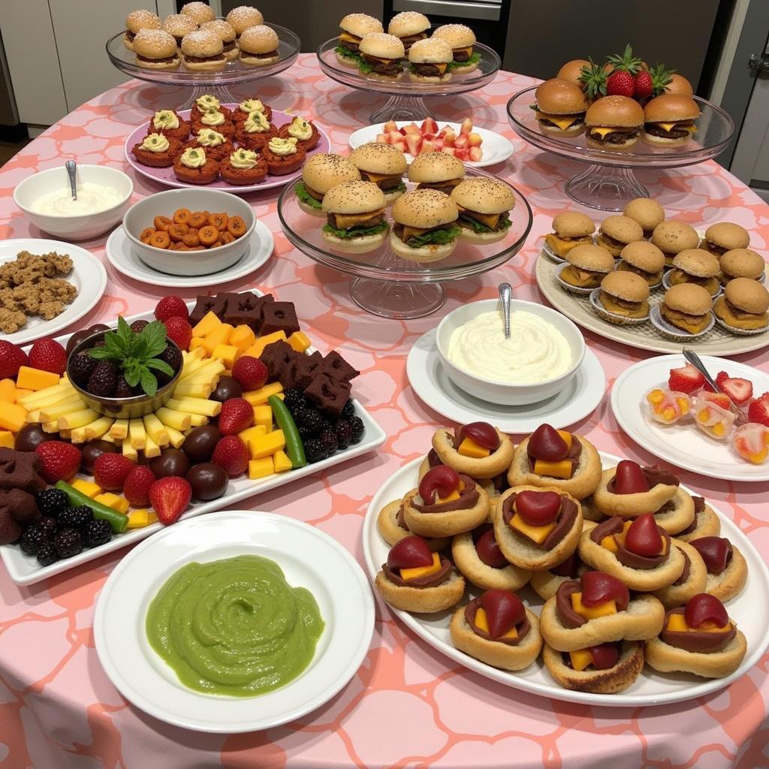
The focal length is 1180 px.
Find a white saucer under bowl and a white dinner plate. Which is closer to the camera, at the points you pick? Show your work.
White saucer under bowl: pixel (503, 416), depth ≈ 131.6 cm
White dinner plate: pixel (218, 544), depth ≈ 113.6 cm
Compare the depths: 113.6 < 131.6
Closer to the camera: white dinner plate
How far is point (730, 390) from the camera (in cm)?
131.4
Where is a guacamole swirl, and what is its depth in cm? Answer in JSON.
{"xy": [234, 626], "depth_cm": 106.8}
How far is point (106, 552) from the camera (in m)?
1.134
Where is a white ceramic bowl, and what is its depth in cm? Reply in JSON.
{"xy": [499, 387], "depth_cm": 128.4}
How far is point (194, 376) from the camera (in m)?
1.287
